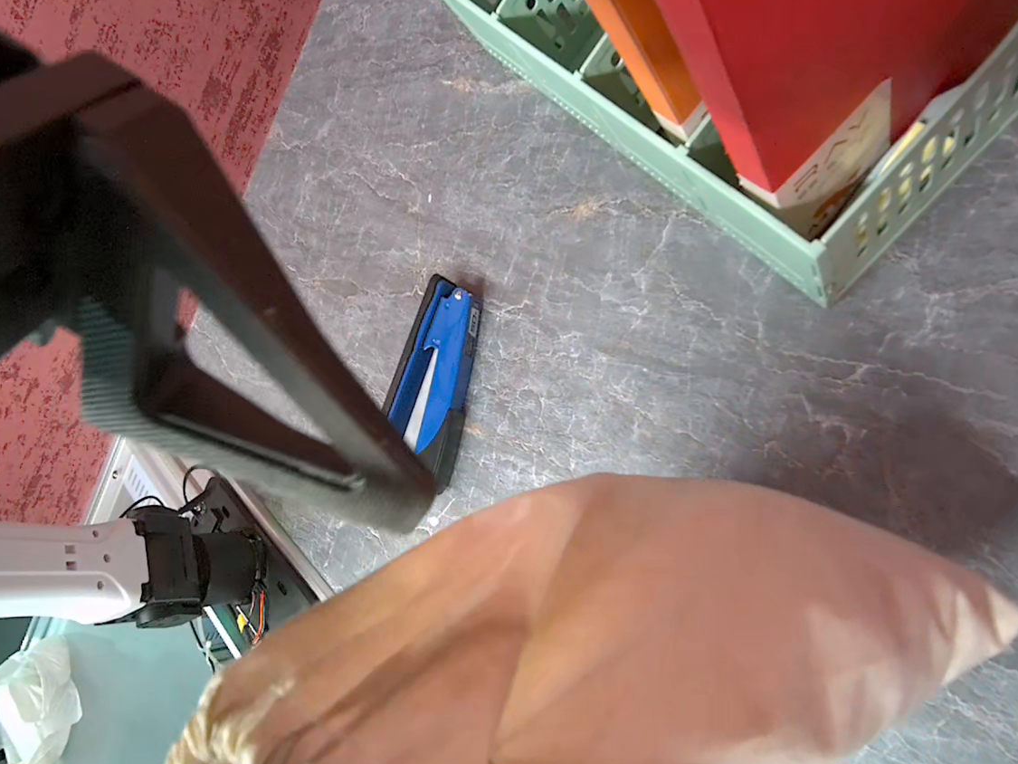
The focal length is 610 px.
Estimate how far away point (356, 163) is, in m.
0.57
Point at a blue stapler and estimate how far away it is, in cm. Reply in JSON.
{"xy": [429, 389], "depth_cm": 46.6}
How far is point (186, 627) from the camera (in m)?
0.66
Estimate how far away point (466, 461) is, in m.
0.47
